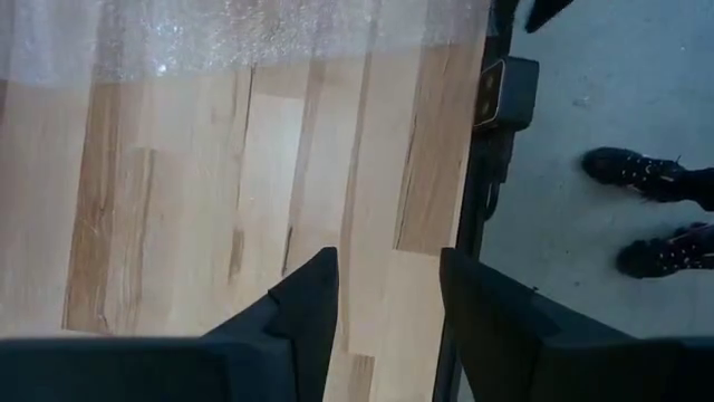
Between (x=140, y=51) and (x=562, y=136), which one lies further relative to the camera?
(x=562, y=136)

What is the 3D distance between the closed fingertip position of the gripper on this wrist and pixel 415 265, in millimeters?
193

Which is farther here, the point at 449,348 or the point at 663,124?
the point at 663,124

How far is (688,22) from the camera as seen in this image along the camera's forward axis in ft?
3.476

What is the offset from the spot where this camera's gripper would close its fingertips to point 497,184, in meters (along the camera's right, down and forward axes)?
(0.095, -0.034, 0.166)

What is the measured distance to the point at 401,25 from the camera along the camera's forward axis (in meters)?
0.292

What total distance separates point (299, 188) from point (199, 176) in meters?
0.084

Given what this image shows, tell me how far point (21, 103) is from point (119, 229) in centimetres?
13.1

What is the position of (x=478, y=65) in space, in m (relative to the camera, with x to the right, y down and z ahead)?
(0.096, -0.113, 0.292)

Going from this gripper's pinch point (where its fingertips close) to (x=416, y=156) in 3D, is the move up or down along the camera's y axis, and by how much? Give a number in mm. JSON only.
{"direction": "up", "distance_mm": 58}

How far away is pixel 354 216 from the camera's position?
0.297 metres

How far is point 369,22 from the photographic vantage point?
0.292 metres

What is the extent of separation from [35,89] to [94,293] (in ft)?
0.574

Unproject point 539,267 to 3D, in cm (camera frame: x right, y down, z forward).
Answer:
(54.0, 19.0, 108.2)

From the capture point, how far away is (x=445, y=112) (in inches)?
11.55

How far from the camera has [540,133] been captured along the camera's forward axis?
3.526ft

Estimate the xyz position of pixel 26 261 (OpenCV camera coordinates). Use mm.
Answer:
(-280, 48, 300)

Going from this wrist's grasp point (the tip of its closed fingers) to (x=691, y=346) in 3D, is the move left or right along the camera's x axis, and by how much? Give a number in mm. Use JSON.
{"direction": "right", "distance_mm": 23}

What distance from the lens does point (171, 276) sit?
0.982 feet

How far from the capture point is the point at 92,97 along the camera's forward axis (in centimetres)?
29.5

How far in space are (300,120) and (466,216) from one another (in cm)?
15.7

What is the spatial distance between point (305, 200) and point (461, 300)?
0.221 meters

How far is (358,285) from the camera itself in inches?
11.73

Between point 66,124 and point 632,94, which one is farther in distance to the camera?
point 632,94

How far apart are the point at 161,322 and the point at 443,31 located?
1.097ft
